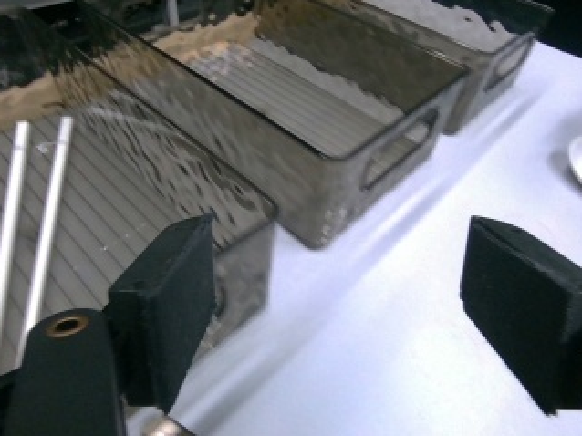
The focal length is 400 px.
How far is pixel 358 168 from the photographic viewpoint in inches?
8.59

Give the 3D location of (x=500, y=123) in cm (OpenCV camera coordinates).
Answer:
(19.8, -8.9, 36.5)

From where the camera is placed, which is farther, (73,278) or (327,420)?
(73,278)

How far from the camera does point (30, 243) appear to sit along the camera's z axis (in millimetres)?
239

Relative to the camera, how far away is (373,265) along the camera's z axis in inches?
9.84

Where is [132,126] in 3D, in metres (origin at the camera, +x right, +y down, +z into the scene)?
(-0.097, -0.056, 0.246)

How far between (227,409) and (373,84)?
0.27m

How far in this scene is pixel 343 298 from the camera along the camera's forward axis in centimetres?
23.3

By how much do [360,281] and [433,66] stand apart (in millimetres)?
169

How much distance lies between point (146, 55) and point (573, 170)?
1.099 ft

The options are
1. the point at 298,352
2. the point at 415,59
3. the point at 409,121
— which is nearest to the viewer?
the point at 298,352

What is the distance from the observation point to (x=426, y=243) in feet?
0.87

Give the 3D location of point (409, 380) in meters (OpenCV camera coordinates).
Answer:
(0.062, 0.085, 0.204)

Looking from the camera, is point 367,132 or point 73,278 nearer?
point 73,278

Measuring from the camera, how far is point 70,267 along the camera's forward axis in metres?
0.23

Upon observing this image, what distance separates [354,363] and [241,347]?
6.0 cm

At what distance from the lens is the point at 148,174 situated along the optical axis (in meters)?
0.27

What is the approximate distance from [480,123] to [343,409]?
29.2 cm

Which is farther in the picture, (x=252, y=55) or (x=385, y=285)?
(x=252, y=55)

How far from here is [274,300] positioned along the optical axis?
229mm

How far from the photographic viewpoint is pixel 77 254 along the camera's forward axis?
23.6 centimetres

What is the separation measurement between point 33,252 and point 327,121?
0.777 ft

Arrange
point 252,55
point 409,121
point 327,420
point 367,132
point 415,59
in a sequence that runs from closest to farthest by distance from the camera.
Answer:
point 327,420 < point 409,121 < point 415,59 < point 367,132 < point 252,55
